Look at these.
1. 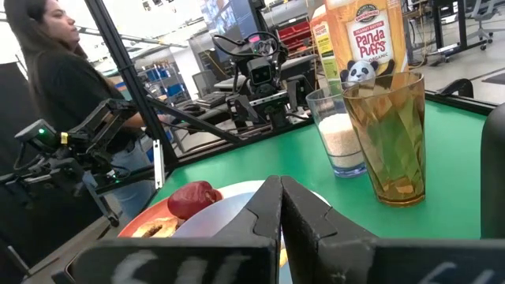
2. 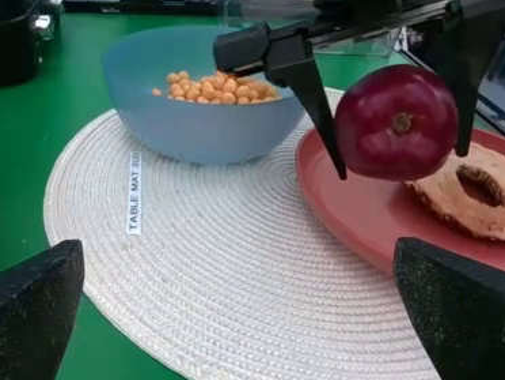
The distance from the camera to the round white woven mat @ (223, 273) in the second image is 26.0 cm.
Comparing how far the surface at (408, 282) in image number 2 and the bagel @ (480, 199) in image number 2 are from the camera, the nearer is the surface at (408, 282) in image number 2.
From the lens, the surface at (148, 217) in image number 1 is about 47.9 cm away.
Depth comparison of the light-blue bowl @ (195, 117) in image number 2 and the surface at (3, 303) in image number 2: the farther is the light-blue bowl @ (195, 117) in image number 2.
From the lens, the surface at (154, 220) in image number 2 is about 28.9 cm away.
